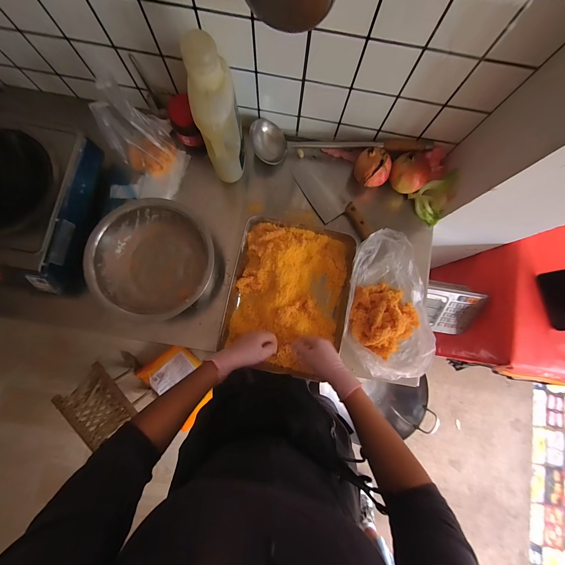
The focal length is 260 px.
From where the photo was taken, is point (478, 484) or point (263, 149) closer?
point (263, 149)

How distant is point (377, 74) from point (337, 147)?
20.0 centimetres

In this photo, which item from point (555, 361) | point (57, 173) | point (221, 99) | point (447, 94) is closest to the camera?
point (221, 99)

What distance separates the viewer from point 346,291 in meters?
0.634

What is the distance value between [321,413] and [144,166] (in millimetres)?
700

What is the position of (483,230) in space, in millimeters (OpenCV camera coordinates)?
(621, -159, 817)

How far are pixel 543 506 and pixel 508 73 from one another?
2.132 m

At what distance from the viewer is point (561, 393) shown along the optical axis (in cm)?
146.4

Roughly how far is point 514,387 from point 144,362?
2.068m

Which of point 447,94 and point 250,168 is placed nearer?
point 447,94

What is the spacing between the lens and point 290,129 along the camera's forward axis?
714mm

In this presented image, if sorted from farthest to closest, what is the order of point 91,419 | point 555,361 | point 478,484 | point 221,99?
point 478,484 > point 91,419 > point 555,361 > point 221,99

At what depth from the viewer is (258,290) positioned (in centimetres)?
65.7

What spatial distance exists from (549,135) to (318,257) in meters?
0.446

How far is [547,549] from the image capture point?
1432 mm

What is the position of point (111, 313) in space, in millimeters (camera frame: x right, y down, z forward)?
(-390, 71, 602)

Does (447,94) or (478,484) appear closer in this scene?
(447,94)

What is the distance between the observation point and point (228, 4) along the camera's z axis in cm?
45.2

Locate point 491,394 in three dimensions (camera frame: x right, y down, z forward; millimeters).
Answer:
(1144, 610, 1445)

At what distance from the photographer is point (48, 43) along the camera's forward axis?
1.952 ft

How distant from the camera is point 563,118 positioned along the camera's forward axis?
0.396 metres

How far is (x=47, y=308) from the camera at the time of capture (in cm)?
152.2

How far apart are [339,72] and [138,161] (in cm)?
52.0
